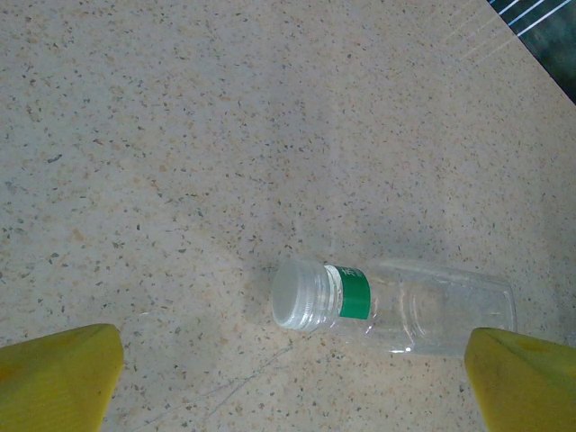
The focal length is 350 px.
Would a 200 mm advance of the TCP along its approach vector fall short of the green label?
no
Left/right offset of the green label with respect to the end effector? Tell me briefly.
36 mm right, approximately.
